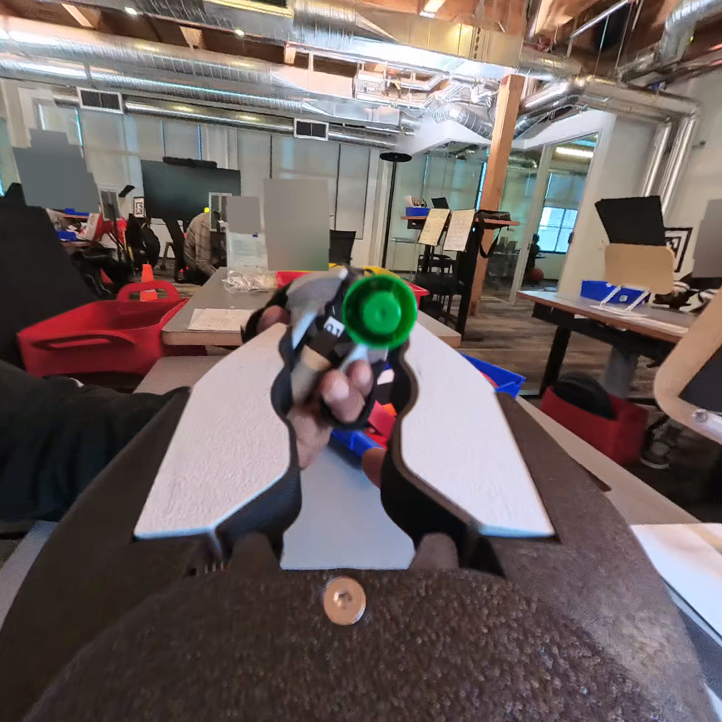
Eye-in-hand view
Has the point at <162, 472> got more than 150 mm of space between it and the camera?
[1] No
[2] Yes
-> 1
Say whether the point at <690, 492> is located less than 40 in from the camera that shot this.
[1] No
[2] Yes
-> 1
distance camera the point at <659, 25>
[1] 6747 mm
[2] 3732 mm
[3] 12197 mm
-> 2
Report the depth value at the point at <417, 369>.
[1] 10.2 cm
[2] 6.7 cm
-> 1
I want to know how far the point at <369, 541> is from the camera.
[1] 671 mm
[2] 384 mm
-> 2
